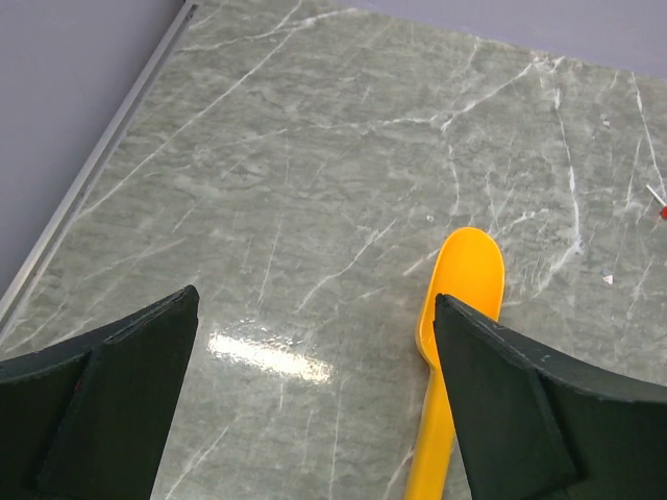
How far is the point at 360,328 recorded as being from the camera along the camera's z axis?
353 millimetres

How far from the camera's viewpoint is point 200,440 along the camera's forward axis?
31.2 centimetres

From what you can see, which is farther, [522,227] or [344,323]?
[522,227]

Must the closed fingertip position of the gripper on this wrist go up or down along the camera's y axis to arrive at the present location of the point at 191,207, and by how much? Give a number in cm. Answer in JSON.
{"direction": "up", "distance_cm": 6.1}

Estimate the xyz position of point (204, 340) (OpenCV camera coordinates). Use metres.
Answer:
(-0.107, 0.073, 0.342)

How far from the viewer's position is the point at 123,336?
9.6 centimetres

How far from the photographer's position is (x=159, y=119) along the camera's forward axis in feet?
1.411

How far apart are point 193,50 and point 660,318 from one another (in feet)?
1.831

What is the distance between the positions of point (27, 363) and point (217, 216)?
317 mm

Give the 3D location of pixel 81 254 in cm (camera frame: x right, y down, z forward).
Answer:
(-22.7, 0.2, 36.6)

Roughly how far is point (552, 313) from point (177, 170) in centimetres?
38.1

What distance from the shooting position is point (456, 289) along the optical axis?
0.319 m

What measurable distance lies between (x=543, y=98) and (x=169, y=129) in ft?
1.381

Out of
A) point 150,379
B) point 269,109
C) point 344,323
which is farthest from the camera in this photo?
point 269,109

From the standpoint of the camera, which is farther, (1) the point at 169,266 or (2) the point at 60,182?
(2) the point at 60,182

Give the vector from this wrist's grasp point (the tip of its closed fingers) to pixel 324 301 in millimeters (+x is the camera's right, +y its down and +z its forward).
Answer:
(-1, 25, 211)

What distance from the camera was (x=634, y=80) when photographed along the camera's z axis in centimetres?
48.8

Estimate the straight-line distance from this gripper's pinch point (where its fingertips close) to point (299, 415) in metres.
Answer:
0.207

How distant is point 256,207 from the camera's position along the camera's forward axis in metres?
0.394

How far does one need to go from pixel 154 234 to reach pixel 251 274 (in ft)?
0.327

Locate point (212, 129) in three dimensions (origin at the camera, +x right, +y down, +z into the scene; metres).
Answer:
(-0.126, -0.129, 0.428)

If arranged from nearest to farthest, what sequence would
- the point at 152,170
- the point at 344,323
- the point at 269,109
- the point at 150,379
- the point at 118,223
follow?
the point at 150,379 → the point at 344,323 → the point at 118,223 → the point at 152,170 → the point at 269,109

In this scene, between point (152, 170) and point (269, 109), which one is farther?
point (269, 109)

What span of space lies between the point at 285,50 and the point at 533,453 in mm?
496

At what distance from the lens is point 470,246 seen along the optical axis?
330 millimetres

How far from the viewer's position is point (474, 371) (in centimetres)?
10.8

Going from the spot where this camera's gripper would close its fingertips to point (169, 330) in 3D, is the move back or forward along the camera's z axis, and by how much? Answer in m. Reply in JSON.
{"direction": "back", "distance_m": 0.027}
